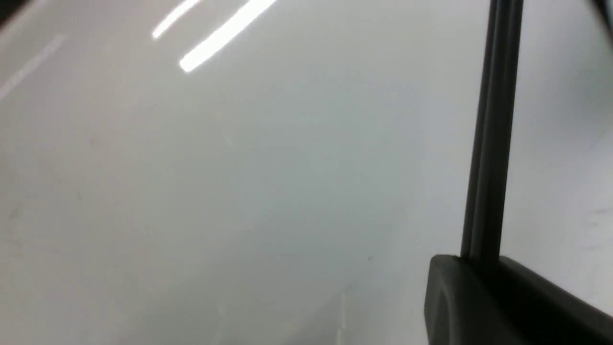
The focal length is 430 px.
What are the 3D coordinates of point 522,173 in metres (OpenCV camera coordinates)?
(0.084, -0.002, 0.171)

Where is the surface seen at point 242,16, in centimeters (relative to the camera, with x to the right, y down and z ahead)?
(-2.2, -5.4, 14.5)

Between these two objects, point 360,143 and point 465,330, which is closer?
point 465,330

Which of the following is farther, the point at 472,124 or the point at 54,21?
the point at 472,124

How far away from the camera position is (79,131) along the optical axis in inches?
5.67

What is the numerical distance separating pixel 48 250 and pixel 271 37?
4.16 inches

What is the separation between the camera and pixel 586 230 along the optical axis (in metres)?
0.179

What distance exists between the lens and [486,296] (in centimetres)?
9.6

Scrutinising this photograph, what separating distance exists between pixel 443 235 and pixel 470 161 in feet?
0.101

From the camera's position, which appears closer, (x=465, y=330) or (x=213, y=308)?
(x=465, y=330)

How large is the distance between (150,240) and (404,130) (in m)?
0.101

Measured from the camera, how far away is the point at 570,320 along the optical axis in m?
0.087

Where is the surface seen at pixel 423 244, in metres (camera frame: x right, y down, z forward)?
(0.045, 0.026, 0.171)

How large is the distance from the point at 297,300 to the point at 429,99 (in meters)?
0.091

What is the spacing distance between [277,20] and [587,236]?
15.1cm

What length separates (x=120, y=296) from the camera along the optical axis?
0.510 feet

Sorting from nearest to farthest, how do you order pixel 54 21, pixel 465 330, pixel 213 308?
pixel 465 330
pixel 54 21
pixel 213 308

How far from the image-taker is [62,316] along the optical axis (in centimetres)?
15.2

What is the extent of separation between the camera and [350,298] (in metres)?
0.170

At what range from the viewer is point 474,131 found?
165 millimetres

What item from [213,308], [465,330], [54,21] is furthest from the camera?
[213,308]

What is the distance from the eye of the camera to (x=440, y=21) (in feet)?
0.506

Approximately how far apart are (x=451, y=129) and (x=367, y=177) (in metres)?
0.037
